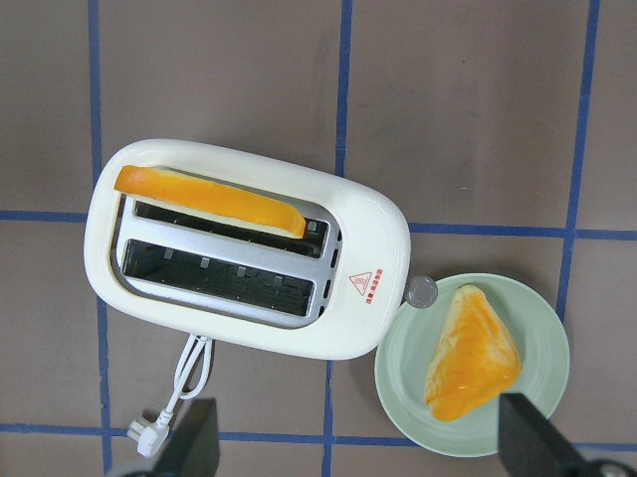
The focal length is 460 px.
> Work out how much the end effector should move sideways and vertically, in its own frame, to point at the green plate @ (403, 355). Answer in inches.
To center the green plate @ (403, 355) on the tool axis, the gripper moves 3.0 inches to the right and 4.0 inches down.
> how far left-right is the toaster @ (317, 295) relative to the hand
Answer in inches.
0.6 inches to the left to line up with the toaster @ (317, 295).
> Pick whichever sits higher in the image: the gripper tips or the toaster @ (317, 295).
The toaster @ (317, 295) is higher in the image.
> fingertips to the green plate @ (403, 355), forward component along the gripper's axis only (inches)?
12.7 inches from the fingertips.
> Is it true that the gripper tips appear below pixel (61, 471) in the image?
No.
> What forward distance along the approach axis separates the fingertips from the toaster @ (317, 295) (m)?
Approximately 0.159 meters.
